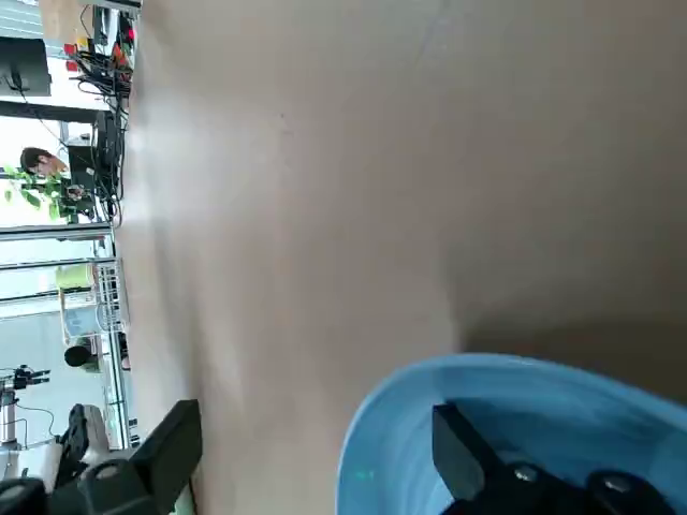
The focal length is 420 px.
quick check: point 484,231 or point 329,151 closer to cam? point 484,231
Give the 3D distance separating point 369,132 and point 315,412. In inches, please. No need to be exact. approximately 6 inches
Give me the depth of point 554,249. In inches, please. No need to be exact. approximately 4 inches
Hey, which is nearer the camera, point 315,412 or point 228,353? point 315,412
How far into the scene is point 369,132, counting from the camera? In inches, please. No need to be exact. approximately 7 inches
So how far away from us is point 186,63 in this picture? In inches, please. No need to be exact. approximately 17 inches
